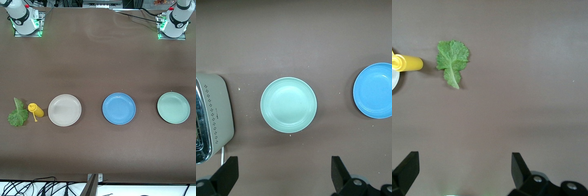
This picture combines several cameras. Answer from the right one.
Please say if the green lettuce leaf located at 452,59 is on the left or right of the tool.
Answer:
Confirmed: left.
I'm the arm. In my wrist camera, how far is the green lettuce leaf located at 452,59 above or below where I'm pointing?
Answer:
Jog 15.0 centimetres up.
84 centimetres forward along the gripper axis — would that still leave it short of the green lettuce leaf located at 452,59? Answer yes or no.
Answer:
No.
